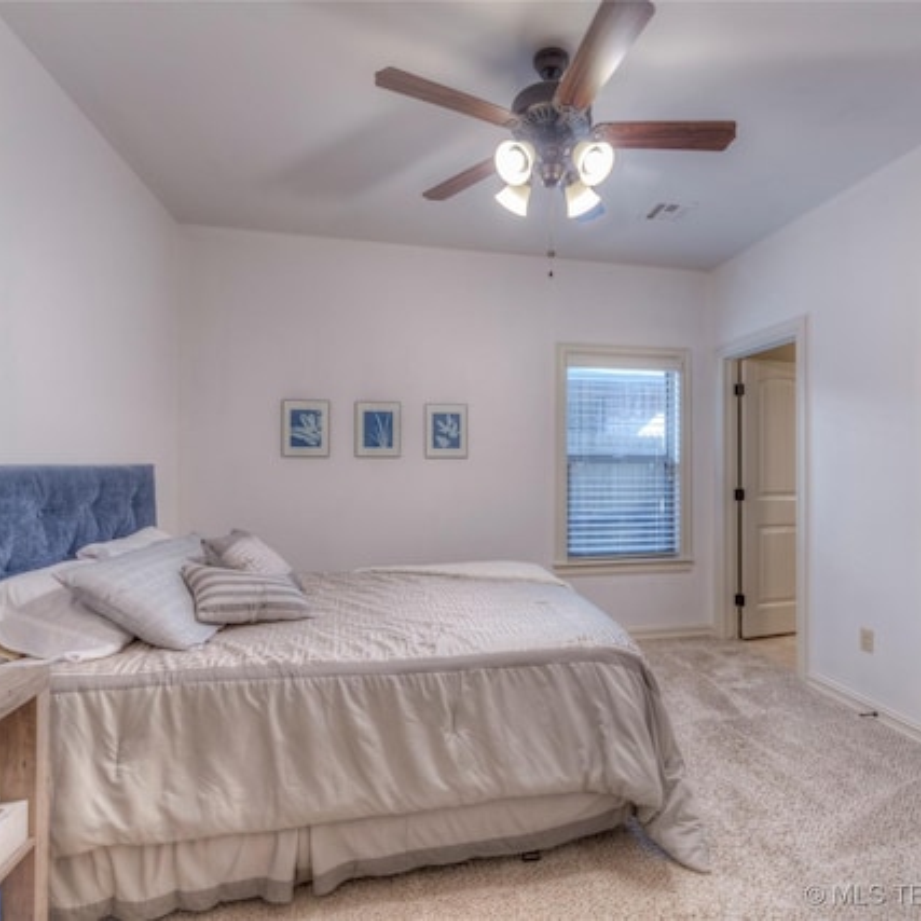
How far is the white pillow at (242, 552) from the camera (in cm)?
243.0
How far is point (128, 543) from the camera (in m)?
2.155
